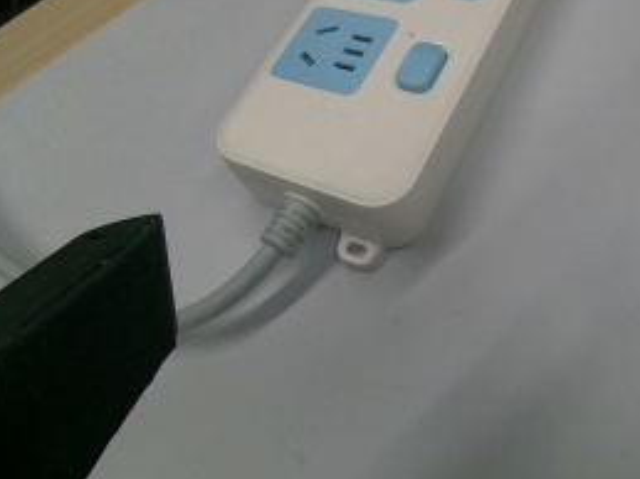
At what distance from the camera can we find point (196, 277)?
0.627 feet

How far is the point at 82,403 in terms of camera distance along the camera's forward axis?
0.242ft

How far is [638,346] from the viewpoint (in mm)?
134

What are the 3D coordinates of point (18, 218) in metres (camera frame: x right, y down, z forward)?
(-0.119, -0.009, 0.232)

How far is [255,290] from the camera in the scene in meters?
0.18

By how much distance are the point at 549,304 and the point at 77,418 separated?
0.12m

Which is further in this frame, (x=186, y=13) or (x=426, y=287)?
(x=186, y=13)

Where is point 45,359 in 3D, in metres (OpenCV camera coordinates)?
(-0.032, 0.014, 0.068)

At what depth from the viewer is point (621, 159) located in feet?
0.52

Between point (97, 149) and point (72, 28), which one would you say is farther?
point (72, 28)

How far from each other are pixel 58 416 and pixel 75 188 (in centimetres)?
17.9

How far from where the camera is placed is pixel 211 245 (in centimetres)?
19.5

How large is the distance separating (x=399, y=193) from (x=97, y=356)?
0.09m

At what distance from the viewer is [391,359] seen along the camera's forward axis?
6.11 inches

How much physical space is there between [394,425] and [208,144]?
131 mm

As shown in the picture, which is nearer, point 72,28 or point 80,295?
point 80,295

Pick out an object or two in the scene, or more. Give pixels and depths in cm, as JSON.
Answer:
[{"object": "power strip", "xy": [389, 90], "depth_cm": 16.4}]

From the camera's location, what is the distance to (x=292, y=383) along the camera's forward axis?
0.532ft
